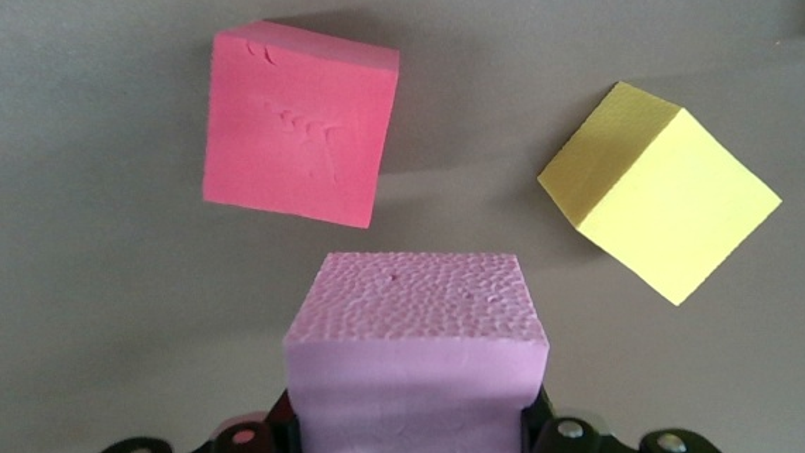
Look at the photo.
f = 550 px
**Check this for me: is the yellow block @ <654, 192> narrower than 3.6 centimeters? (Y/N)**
N

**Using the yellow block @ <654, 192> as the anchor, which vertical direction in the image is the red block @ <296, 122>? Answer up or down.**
up

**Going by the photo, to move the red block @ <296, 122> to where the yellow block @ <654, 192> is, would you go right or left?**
right

